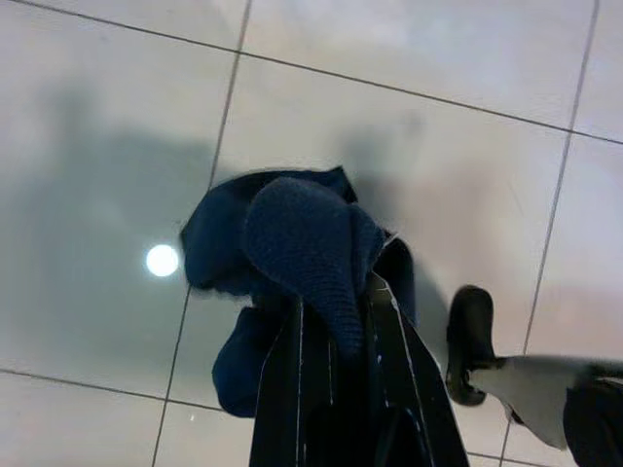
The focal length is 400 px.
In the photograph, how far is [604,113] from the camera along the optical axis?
2.335 ft

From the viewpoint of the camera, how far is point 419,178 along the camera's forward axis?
0.68 m

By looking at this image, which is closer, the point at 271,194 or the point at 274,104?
the point at 271,194

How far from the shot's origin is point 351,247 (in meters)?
0.09

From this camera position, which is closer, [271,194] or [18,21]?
[271,194]

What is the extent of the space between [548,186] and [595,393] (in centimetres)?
46.3

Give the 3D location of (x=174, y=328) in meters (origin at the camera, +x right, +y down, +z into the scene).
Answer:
(-0.230, 0.159, 0.653)

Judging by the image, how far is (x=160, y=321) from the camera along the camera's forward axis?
2.136ft

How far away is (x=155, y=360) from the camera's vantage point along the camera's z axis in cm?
64.9

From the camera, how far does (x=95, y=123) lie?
2.114 ft

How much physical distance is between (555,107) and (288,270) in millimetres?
786

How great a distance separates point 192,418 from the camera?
0.66 m

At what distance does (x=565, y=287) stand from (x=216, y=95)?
68.0 centimetres

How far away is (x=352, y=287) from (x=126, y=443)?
0.73m

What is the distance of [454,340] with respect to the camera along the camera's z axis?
2.181ft

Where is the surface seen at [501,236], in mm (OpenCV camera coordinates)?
(321, 11, 691)

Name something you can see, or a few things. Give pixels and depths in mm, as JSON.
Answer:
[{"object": "dark navy garment", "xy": [291, 242], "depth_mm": 83}]
